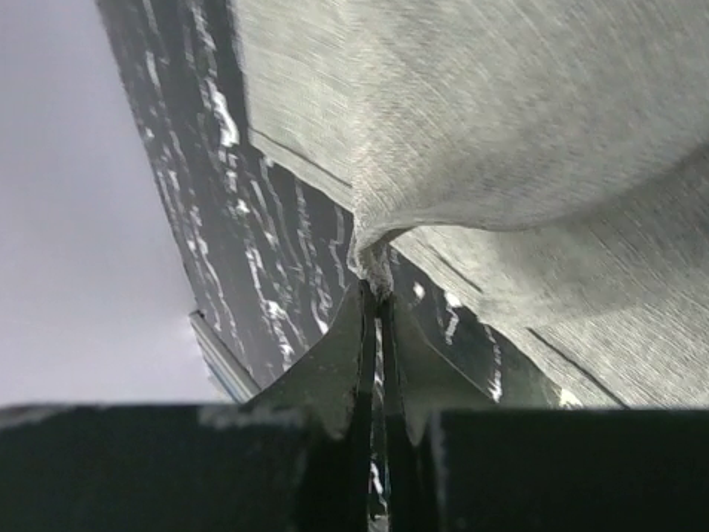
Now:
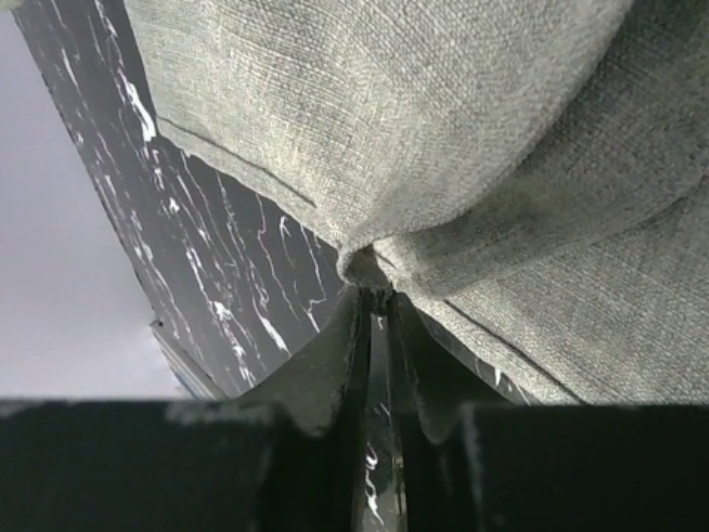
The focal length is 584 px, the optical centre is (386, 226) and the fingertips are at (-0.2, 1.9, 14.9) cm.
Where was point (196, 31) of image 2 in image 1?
[306, 59]
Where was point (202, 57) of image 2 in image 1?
[308, 82]
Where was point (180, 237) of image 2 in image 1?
[243, 236]
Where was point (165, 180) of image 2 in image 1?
[238, 183]
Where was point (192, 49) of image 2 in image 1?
[299, 74]
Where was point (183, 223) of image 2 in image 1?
[249, 225]
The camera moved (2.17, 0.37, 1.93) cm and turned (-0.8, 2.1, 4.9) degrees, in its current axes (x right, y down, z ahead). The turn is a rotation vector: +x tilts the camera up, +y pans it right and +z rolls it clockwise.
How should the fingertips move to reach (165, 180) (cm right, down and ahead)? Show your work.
Same point in image 1: (238, 183)
Lens distortion: small
With the camera's turn undone = (238, 183) rotated by (0.8, -2.1, -4.9) degrees = (211, 188)
Shift in x = 211 - 165 = 46 px
Pixels from centre = 211 - 386 = -175 px
Depth = (focal length * move right - pixels from centre * move ahead) / shift = (584 * 2.17 - (-175) * 1.93) / 46 = (1267.28 - (-337.75)) / 46 = 1605.03 / 46 = 34.9 cm
Right of the camera = (x - centre x) * depth / focal length = (165 - 386) * 34.9 / 584 = -13.2 cm
Down from the camera = (y - centre y) * depth / focal length = (180 - 226) * 34.9 / 584 = -2.7 cm
From the fingertips = (right, down, depth) - fingertips = (-13.2, -2.7, 34.9) - (-0.2, 1.9, 14.9) = (-13.0, -4.6, 20.0) cm
Is that point where the fingertips would close? no
